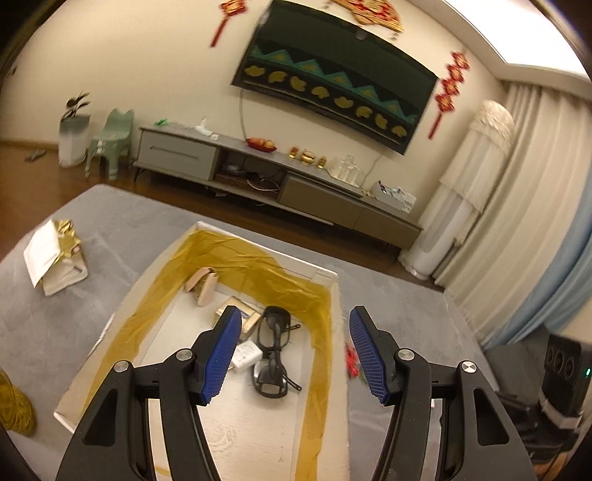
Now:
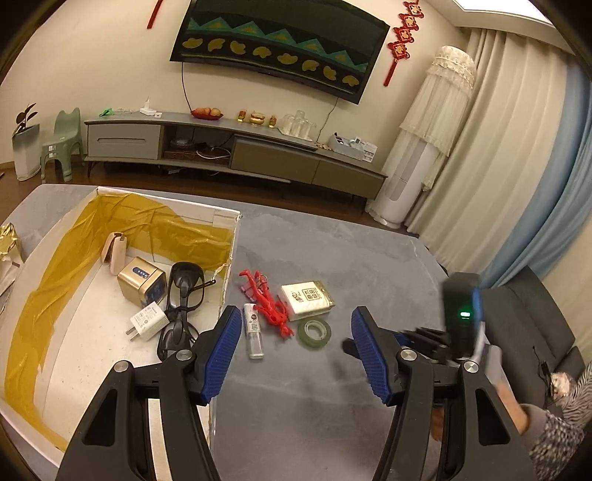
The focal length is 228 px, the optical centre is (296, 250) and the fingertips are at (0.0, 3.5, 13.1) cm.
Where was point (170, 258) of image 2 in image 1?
[257, 299]
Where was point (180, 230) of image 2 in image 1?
[278, 279]
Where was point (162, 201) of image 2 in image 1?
[269, 252]
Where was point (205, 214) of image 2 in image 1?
[306, 270]
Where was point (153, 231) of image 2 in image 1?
[249, 274]
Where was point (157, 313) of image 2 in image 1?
[255, 351]
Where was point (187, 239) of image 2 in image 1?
[281, 287]
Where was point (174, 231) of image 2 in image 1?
[270, 278]
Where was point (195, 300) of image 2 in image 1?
[283, 341]
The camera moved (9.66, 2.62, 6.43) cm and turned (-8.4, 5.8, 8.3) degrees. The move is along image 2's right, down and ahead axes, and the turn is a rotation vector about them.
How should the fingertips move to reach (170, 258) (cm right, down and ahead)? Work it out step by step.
Match in image 1: (257, 299)
Lens distortion: too large to triangulate
Depth by eye ≈ 30.6 cm
Right of the camera ≈ -18.8 cm
Down from the camera ≈ 1.2 cm
From the fingertips = (right, down, depth) - fingertips = (-18.8, 1.2, 30.6) - (0.0, 3.5, 13.1) = (-18.8, -2.3, 17.5) cm
Is that point where the fingertips would close? no
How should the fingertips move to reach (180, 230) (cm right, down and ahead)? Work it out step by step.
Match in image 1: (278, 279)
Lens distortion: too large to triangulate
Depth by eye ≈ 27.8 cm
Right of the camera ≈ -15.5 cm
Down from the camera ≈ -2.7 cm
From the fingertips = (right, down, depth) - fingertips = (-15.5, -2.7, 27.8) - (0.0, 3.5, 13.1) = (-15.5, -6.2, 14.7) cm
Is that point where the fingertips would close? no
